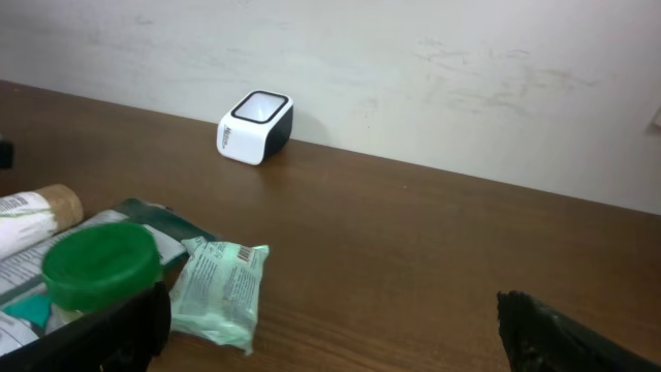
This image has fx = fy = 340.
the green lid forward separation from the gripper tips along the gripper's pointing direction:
10 centimetres
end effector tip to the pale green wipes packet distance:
19 centimetres
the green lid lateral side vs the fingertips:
left
